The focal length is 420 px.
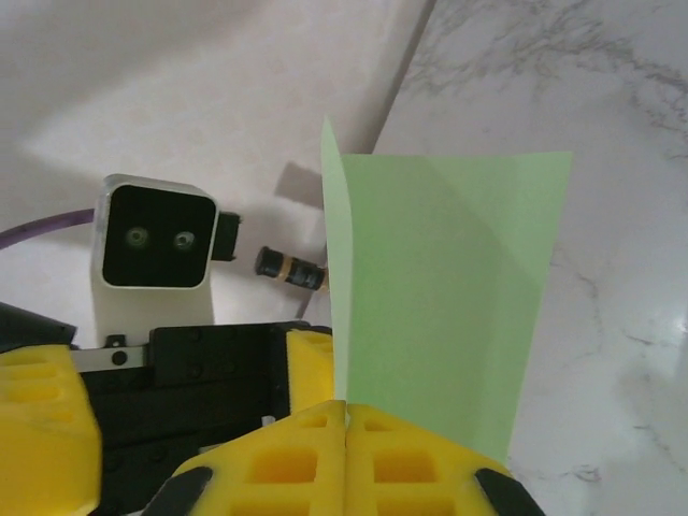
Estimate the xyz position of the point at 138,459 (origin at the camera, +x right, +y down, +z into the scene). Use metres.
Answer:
(-0.078, 0.075, 0.158)

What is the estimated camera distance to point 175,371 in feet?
0.57

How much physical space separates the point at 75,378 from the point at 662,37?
1.052 ft

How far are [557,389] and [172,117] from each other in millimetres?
557

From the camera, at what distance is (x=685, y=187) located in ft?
0.66

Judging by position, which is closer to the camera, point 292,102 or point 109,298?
point 109,298

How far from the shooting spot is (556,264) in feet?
0.85

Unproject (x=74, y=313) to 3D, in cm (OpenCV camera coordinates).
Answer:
(-38.9, 7.5, 60.6)

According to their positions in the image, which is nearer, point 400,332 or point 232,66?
point 400,332

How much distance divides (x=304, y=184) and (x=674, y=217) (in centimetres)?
51.4

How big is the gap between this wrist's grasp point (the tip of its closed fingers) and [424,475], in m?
0.03

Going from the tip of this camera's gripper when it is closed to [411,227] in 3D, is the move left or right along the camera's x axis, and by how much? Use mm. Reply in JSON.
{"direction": "right", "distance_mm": 18}

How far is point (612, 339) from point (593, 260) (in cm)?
4.6

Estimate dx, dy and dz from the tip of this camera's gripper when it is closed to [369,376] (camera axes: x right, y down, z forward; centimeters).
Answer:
(0.7, -0.2, 3.0)

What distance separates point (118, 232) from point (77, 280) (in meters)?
0.52

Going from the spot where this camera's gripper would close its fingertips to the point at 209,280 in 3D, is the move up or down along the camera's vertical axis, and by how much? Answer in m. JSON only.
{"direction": "up", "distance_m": 0.027}

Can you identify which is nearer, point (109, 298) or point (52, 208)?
point (109, 298)

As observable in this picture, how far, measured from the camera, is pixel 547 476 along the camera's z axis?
8.87 inches

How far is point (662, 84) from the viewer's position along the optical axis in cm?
22.7

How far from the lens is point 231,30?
553 millimetres

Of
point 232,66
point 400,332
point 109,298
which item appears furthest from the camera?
point 232,66

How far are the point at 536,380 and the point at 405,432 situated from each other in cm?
20.6

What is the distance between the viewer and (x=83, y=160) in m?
0.56

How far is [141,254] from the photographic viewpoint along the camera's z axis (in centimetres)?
17.0

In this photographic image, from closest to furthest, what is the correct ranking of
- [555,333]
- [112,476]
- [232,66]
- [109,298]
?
[112,476] < [109,298] < [555,333] < [232,66]

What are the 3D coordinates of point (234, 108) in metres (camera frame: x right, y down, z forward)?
(-0.152, -0.215, 0.589)

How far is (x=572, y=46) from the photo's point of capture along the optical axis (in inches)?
11.63
